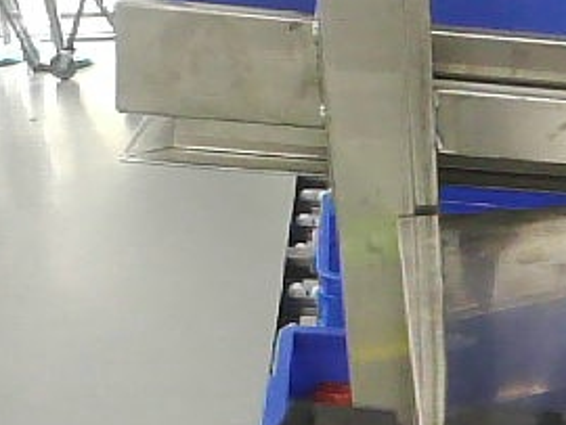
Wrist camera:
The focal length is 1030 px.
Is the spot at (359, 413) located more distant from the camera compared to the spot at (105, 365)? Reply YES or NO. NO
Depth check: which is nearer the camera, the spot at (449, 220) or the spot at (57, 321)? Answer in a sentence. That would be the spot at (449, 220).
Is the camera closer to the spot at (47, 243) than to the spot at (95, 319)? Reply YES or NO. NO
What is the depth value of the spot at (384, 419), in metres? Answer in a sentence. The spot at (384, 419) sits about 0.11 m away.
